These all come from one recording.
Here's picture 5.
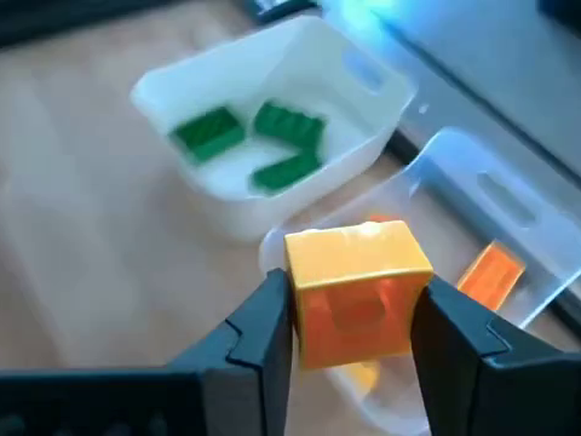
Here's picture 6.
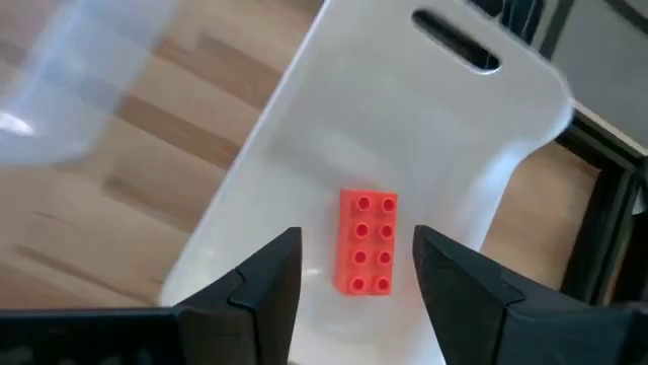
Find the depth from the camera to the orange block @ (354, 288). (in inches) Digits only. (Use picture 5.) 3.5
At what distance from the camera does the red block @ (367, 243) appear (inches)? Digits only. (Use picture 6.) 7.8
